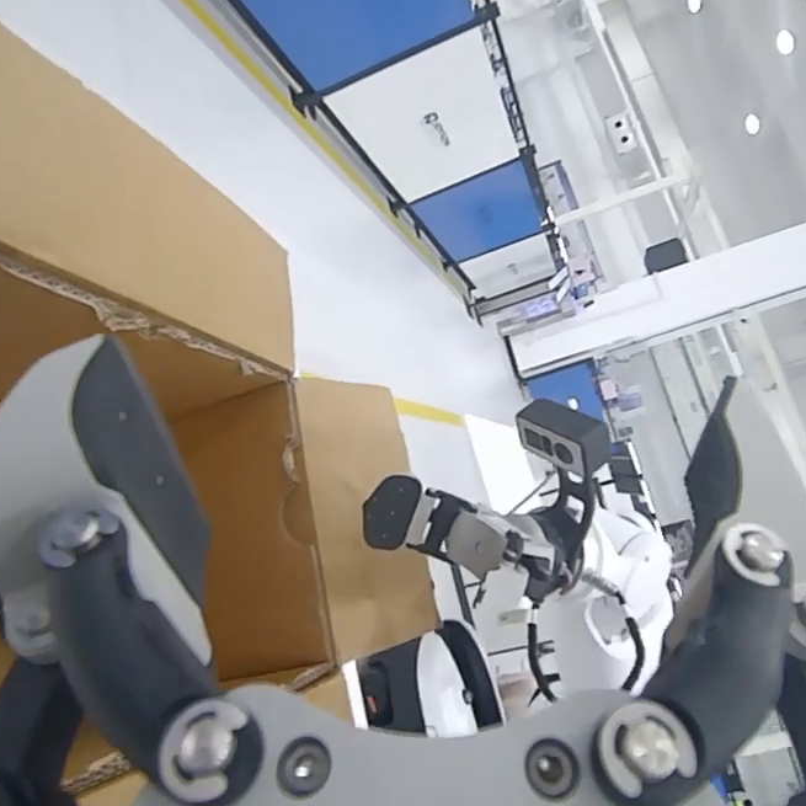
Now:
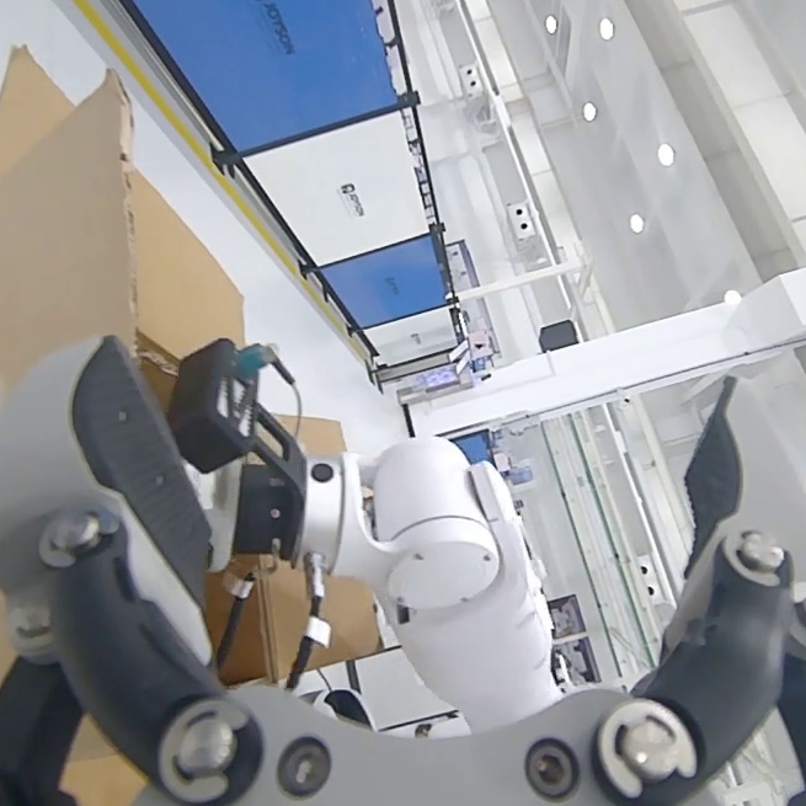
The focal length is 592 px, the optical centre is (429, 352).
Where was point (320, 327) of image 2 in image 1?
[414, 264]
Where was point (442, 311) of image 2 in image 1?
[538, 239]
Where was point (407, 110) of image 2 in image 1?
[487, 25]
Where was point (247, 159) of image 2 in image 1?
[327, 98]
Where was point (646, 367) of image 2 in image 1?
[766, 283]
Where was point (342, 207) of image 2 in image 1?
[427, 138]
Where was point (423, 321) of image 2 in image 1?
[520, 250]
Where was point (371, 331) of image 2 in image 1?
[466, 264]
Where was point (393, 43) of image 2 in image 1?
out of view
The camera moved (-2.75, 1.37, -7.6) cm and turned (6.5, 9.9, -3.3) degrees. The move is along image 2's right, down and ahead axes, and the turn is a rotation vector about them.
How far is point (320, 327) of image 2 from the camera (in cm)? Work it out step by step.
In image 1: (414, 264)
Lens distortion: small
Without the rotation = (414, 264) rotated by (-6.5, -9.9, 3.3) degrees = (314, 327)
Shift in x = 314 - 320 = -6 px, too small to triangulate
Depth by eye ≈ 461.2 cm
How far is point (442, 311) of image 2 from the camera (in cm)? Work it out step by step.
In image 1: (538, 239)
Lens distortion: small
Without the rotation = (538, 239) rotated by (-6.5, -9.9, 3.3) degrees = (438, 312)
Shift in x = 438 - 442 = -4 px, too small to triangulate
Depth by eye ≈ 574.9 cm
